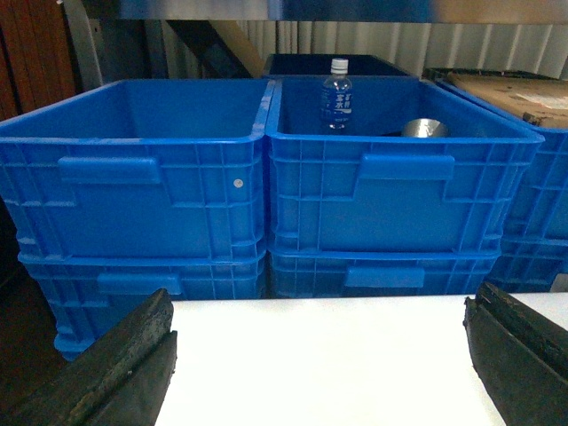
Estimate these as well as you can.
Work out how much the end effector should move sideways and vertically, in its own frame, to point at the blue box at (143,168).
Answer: 159 mm to the left; 72 mm down
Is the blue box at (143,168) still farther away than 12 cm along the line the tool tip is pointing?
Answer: yep
